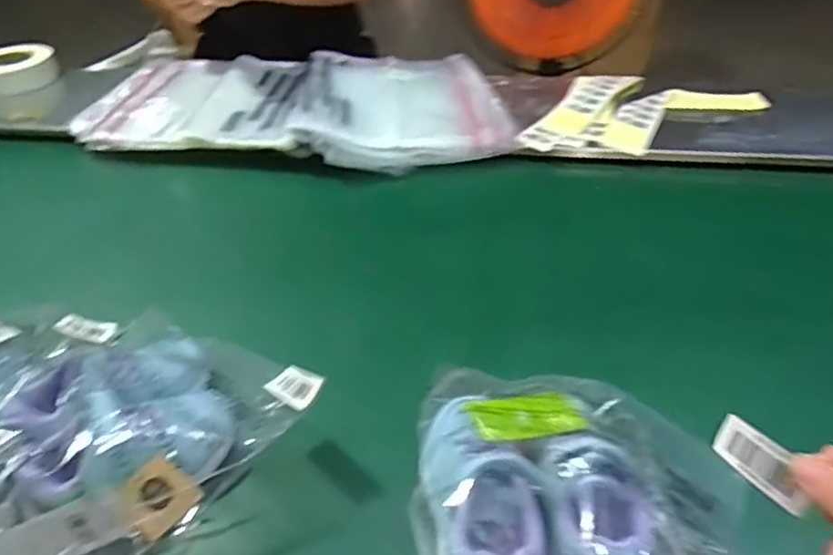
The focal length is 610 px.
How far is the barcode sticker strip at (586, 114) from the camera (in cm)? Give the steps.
Edges: (521, 146), (642, 79)
Actual size ≈ 20.1 cm
Size in pixels = √((642 - 521)² + (146 - 79)²) = 138 px
Distance = focal length · actual size / size in pixels = 610 · 20.1 / 138 = 88.8 cm
